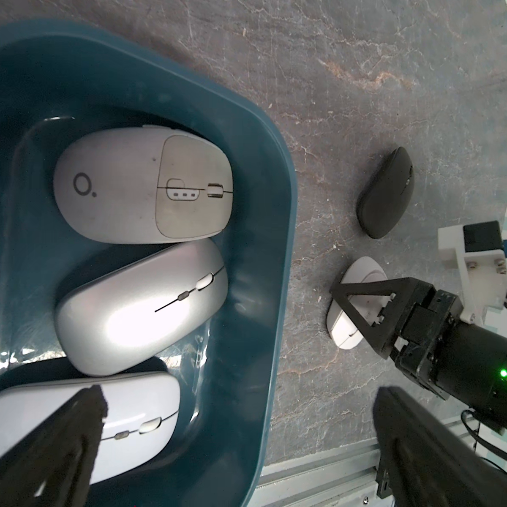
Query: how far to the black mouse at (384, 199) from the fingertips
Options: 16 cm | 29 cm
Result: 29 cm
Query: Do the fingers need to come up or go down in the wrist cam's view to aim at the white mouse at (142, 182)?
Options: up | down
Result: up
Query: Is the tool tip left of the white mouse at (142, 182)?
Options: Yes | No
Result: No
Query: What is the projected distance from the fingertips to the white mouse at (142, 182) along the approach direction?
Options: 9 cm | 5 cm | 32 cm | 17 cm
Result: 9 cm
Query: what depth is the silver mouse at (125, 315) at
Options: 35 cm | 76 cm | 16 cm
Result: 16 cm
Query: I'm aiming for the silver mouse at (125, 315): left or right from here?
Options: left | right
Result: left
